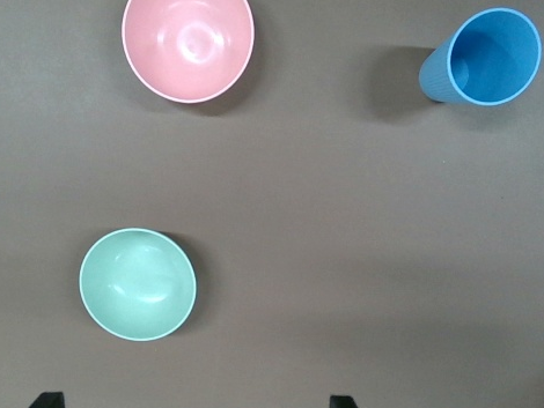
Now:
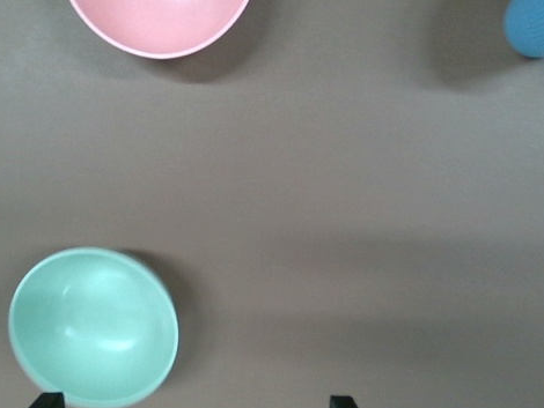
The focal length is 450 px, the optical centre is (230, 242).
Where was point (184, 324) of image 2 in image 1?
[200, 284]
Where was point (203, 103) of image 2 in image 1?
[214, 129]
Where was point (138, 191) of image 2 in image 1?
[168, 190]
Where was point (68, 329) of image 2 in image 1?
[117, 286]
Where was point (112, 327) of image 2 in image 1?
[147, 287]
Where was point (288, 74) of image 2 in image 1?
[273, 110]
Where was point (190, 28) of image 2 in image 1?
[206, 81]
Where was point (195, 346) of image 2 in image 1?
[206, 301]
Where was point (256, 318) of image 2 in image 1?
[250, 281]
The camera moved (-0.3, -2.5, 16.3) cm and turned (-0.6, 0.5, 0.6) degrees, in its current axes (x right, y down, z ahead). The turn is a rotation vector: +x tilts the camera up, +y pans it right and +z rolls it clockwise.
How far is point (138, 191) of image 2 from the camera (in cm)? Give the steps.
Same point in image 1: (168, 190)
Lens distortion: small
With the camera's turn undone = (168, 190) rotated by (0.6, -0.5, -0.6) degrees = (163, 186)
Shift in x = 163 − 138 = 25 px
Pixels from centre = 163 − 230 = -67 px
Depth = (focal length × move right − pixels from centre × move ahead) ÷ shift = (450 × (-0.3) − (-67) × 16.3) ÷ 25 = (-135 − (-1092.1)) ÷ 25 = 957.1 ÷ 25 = 38.3 cm
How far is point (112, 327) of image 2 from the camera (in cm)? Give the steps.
Same point in image 1: (147, 287)
Lens distortion: small
With the camera's turn undone = (147, 287) rotated by (0.6, -0.5, -0.6) degrees = (143, 283)
Shift in y = 283 − 327 = -44 px
Pixels from centre = 283 − 242 = 41 px
Depth = (focal length × move down − pixels from centre × move ahead) ÷ shift = (450 × (-2.5) − 41 × 16.3) ÷ (-44) = (-1125 − 668.3) ÷ (-44) = -1793.3 ÷ (-44) = 40.8 cm
